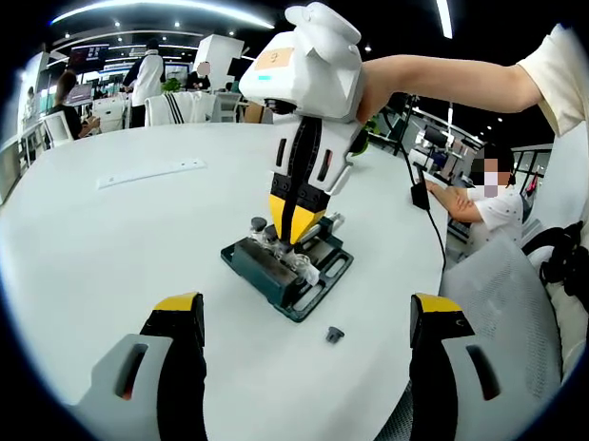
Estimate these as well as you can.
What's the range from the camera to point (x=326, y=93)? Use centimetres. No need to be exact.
10 centimetres or so.

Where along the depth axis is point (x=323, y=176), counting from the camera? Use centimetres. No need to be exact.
Looks like 16 centimetres.

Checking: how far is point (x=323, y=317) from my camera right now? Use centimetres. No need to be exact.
I'd say 21 centimetres.

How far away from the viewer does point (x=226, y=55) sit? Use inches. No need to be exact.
Looks like 136 inches.

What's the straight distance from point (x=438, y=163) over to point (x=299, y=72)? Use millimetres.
They're about 4895 millimetres apart.

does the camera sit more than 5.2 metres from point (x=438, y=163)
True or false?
false

